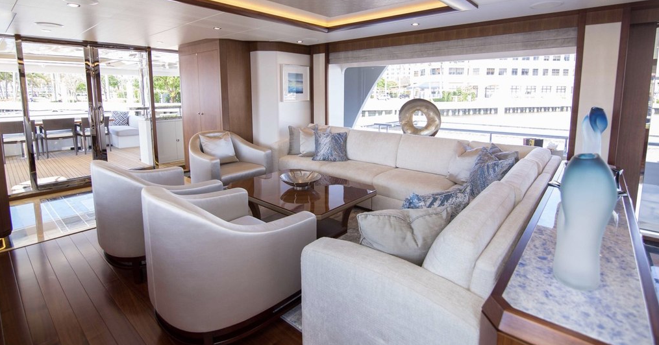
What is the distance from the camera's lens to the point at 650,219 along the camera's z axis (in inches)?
136

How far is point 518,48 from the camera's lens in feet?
12.8

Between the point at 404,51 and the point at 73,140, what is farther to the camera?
the point at 73,140

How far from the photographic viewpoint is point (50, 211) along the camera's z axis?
433cm

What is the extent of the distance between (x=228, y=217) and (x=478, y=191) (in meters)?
1.95

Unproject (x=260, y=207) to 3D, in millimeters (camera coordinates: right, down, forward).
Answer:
(-839, 424, 4437)

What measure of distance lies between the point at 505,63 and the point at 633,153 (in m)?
3.47

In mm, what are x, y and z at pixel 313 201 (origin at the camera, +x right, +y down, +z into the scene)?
(-135, 253, 3180)

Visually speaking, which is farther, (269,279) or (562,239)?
(269,279)

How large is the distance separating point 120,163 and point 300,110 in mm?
3594

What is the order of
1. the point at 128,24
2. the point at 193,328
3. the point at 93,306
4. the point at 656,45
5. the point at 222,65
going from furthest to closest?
the point at 222,65
the point at 128,24
the point at 656,45
the point at 93,306
the point at 193,328

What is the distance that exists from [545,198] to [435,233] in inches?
33.8

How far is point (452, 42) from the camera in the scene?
14.3ft

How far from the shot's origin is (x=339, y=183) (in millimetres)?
3798

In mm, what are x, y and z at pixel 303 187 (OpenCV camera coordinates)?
(-251, 142, 3524)

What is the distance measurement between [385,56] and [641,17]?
2708mm

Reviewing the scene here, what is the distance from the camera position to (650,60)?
10.7 feet

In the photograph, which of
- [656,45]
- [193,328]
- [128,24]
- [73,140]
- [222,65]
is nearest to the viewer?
[193,328]

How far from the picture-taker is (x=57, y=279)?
2.76 m

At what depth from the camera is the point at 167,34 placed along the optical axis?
4.77 metres

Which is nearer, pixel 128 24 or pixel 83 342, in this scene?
pixel 83 342

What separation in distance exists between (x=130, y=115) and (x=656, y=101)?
8592 millimetres

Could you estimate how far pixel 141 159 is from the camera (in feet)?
22.7
